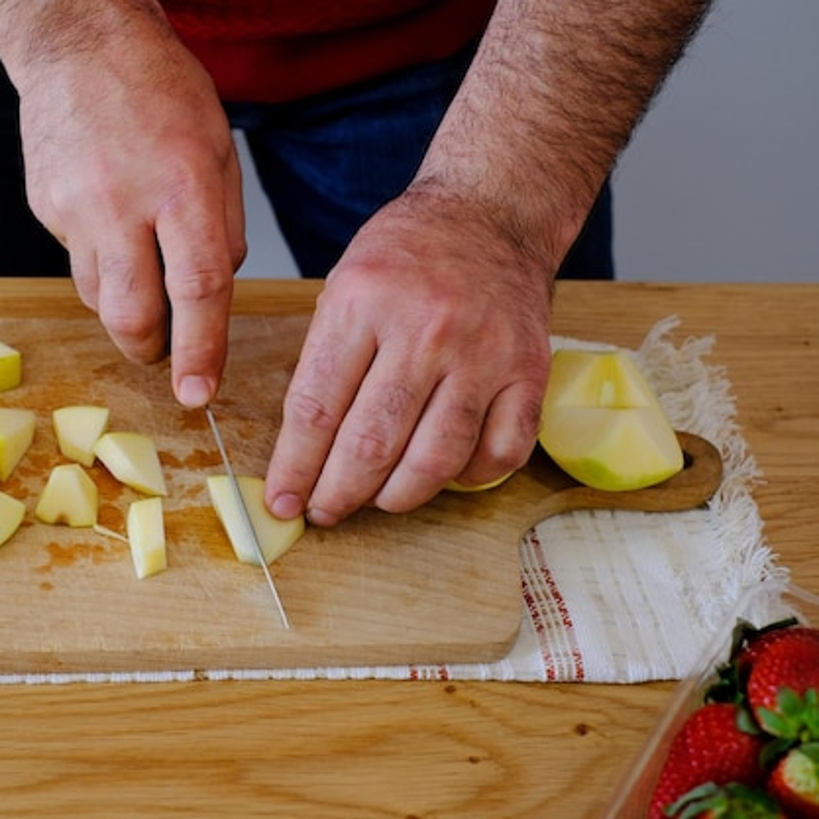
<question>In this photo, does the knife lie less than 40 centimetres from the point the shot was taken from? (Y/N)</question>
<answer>N.</answer>
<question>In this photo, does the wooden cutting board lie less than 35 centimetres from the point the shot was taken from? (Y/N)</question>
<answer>N.</answer>
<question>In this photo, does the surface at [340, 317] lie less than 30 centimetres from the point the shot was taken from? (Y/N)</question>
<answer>N.</answer>
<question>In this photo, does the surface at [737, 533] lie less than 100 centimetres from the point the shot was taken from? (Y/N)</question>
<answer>Y.</answer>
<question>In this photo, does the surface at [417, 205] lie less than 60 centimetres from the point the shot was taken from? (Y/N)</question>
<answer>N.</answer>
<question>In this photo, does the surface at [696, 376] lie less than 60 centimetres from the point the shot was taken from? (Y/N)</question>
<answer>N.</answer>
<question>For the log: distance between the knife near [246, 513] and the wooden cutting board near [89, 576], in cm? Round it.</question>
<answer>7 centimetres.</answer>
